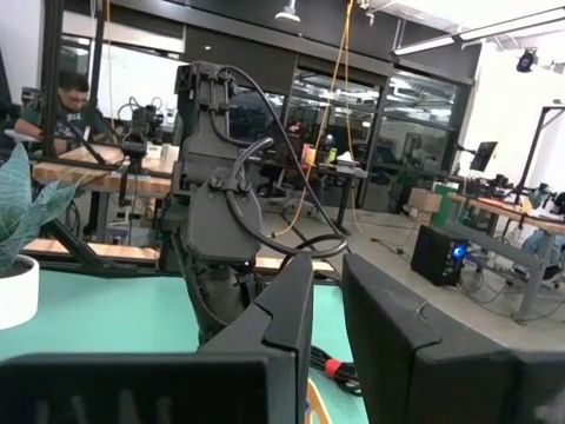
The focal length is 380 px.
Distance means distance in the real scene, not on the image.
d(the spot at [371, 245], the spot at [320, 176]): 1.05 meters.
camera range to the spot at [429, 114]: 5.08 meters.
depth at the spot at [115, 395]: 0.04 meters.
camera depth of the spot at [260, 30]: 4.29 meters.
